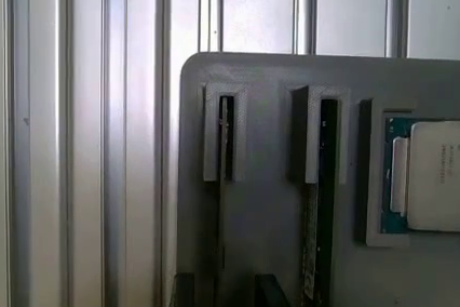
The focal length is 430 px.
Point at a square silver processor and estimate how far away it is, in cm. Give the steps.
Position in the image: (457, 157)
Endpoints: (453, 232), (458, 122)
Size in pixels = sqrt((458 - 453)**2 + (232 - 122)**2) = 110 px
Actual size ~ 4.2 cm
Depth = focal length * actual size / size in pixels = 430 * 4.2 / 110 = 16.4 cm
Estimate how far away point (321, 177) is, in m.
0.155
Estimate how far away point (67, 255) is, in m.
0.182
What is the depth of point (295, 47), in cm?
18.0
